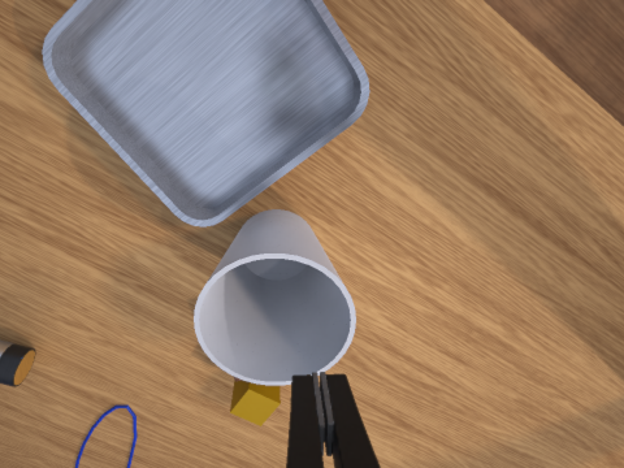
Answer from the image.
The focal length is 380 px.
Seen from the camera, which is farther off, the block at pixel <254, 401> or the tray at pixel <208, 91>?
The block
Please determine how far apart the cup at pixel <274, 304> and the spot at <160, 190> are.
0.116 metres
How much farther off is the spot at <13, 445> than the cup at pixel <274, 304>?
0.087 metres
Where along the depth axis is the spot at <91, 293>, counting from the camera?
0.305 metres
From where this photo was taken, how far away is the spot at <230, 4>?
0.228 metres
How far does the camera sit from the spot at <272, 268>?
0.304 metres
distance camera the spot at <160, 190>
0.248 metres
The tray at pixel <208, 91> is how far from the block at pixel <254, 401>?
0.242 metres
